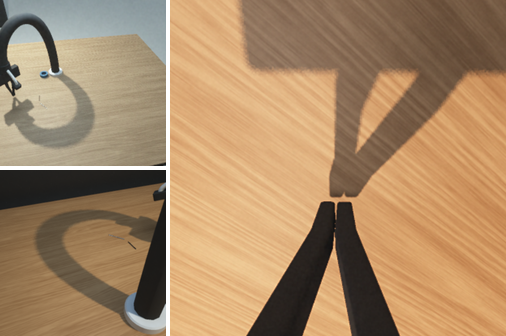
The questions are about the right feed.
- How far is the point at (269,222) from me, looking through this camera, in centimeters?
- approx. 15.7 centimeters
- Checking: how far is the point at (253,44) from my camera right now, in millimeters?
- approx. 120 millimeters
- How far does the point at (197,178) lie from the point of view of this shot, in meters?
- approx. 0.148 meters
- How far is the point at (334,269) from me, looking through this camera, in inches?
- approx. 6.7 inches
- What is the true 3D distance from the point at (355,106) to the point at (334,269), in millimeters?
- approx. 104 millimeters
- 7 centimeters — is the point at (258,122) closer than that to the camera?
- no
